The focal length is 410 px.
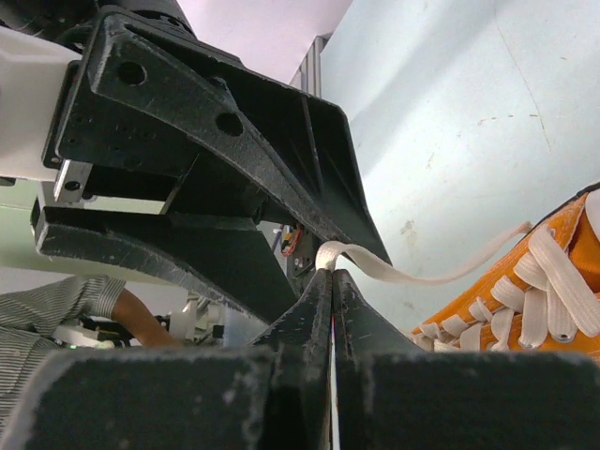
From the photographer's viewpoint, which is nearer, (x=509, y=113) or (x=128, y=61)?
(x=128, y=61)

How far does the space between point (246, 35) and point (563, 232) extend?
0.66 m

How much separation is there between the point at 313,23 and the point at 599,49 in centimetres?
53.4

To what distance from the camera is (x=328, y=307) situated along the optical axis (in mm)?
102

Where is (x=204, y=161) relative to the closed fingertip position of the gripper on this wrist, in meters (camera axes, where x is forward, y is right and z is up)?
(0.033, -0.054, 0.046)

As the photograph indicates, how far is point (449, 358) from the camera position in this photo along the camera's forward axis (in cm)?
3.2

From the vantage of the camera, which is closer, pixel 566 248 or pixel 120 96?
pixel 120 96

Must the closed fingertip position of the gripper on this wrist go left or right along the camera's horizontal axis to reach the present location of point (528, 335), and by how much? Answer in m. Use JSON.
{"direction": "right", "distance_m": 0.093}

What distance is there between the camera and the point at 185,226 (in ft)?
0.64

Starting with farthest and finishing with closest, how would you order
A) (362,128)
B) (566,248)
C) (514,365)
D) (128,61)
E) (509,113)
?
(362,128)
(509,113)
(566,248)
(128,61)
(514,365)

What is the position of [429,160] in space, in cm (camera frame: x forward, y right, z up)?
(35.3, 11.7, 5.7)

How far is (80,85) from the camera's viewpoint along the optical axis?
13.6 cm

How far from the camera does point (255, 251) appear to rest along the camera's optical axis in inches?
8.19

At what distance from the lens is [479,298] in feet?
0.66

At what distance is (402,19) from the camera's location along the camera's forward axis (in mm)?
441

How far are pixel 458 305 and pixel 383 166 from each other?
22.9 centimetres

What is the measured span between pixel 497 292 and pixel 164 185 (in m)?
0.17

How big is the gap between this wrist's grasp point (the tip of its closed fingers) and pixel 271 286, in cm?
5.7

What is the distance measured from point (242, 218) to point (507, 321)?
0.469 ft

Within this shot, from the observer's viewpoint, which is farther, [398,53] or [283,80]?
[283,80]

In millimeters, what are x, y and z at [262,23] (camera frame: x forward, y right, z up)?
(681, -62, 337)

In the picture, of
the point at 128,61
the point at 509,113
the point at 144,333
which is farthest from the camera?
the point at 144,333

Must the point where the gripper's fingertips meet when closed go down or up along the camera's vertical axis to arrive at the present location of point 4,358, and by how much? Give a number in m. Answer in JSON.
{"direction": "down", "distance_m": 0.243}

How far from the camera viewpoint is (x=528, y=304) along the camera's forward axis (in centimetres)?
17.8

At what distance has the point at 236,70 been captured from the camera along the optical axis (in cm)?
14.8

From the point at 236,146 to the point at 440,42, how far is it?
0.31 m

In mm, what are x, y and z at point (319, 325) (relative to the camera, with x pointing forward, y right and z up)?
(89, 4, -22)
